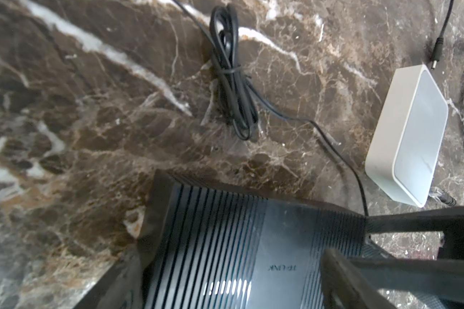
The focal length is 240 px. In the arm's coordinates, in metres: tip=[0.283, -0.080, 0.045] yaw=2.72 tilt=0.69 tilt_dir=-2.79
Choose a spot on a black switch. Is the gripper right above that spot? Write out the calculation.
Black switch: pixel (217, 246)
Going straight down, the gripper lands at: (215, 252)
Offset right in the image ≈ 0.001 m
Offset up in the image ≈ 0.002 m
Image right, in the arm's axes = (cos(yaw), sin(yaw)) = (cos(2.72), sin(2.72)) = (-0.912, 0.409)
Image up, in the arm's axes = (-sin(yaw), cos(yaw)) = (-0.409, -0.912)
Move = offset right × image right + offset up × image up = 0.001 × (-0.912, 0.409) + 0.002 × (-0.409, -0.912) = (-0.002, -0.001) m
Target = tip + move = (0.283, -0.080) + (-0.002, -0.001) = (0.281, -0.081) m
Length of the move = √((-0.002)² + (-0.001)²) = 0.002 m
Lined up (within 0.02 m)? 0.002 < 0.02, so yes
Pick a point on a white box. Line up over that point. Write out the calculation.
White box: pixel (412, 134)
Going straight down, the gripper lands at: (215, 252)
Offset right in the image ≈ 0.189 m
Offset up in the image ≈ 0.043 m
Image right, in the arm's axes = (cos(yaw), sin(yaw)) = (cos(2.72), sin(2.72)) = (-0.912, 0.409)
Image up, in the arm's axes = (-sin(yaw), cos(yaw)) = (-0.409, -0.912)
Move = offset right × image right + offset up × image up = 0.189 × (-0.912, 0.409) + 0.043 × (-0.409, -0.912) = (-0.190, 0.038) m
Target = tip + move = (0.283, -0.080) + (-0.190, 0.038) = (0.093, -0.042) m
Length of the move = √((-0.190)² + 0.038²) = 0.194 m
Lined up before the move (within 0.02 m)? 0.194 ≥ 0.02, so no
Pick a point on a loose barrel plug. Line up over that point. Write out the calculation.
Loose barrel plug: pixel (437, 48)
Going straight down, the gripper lands at: (215, 252)
Offset right in the image ≈ 0.282 m
Offset up in the image ≈ 0.128 m
Image right, in the arm's axes = (cos(yaw), sin(yaw)) = (cos(2.72), sin(2.72)) = (-0.912, 0.409)
Image up, in the arm's axes = (-sin(yaw), cos(yaw)) = (-0.409, -0.912)
Move = offset right × image right + offset up × image up = 0.282 × (-0.912, 0.409) + 0.128 × (-0.409, -0.912) = (-0.310, -0.001) m
Target = tip + move = (0.283, -0.080) + (-0.310, -0.001) = (-0.027, -0.081) m
Length of the move = √((-0.310)² + (-0.001)²) = 0.310 m
Lined up before the move (within 0.02 m)? 0.310 ≥ 0.02, so no
